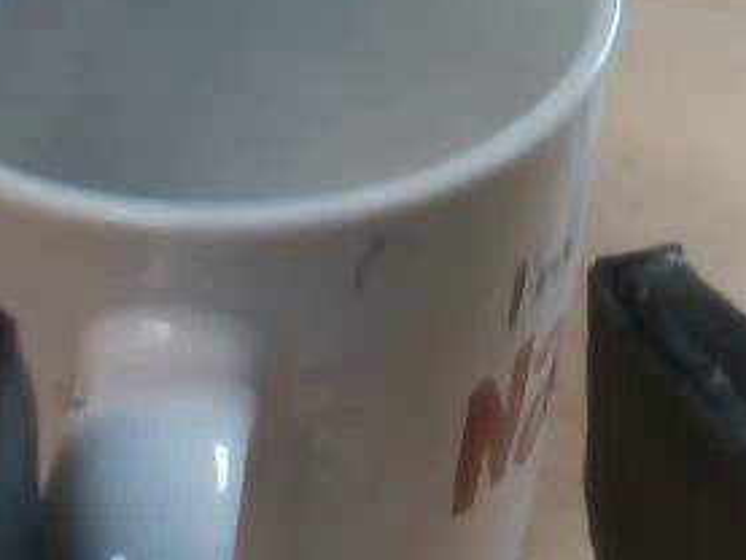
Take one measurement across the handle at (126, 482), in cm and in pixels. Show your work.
Actual size ≈ 1.6 cm
Edge pixels: (54, 474), (244, 496)
Size in the image = √((244 − 54)² + (496 − 474)²) = 191 px
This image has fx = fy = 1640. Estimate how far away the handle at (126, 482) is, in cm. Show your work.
Depth = focal length × actual size / size in the image = 1640 × 1.6 / 191 = 13.7 cm
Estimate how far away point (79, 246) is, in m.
0.144
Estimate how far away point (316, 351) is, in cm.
15.2
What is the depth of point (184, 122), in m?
0.231
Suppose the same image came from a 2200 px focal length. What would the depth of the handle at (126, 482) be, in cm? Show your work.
Depth = focal length × actual size / size in the image = 2200 × 1.6 / 191 = 18.4 cm
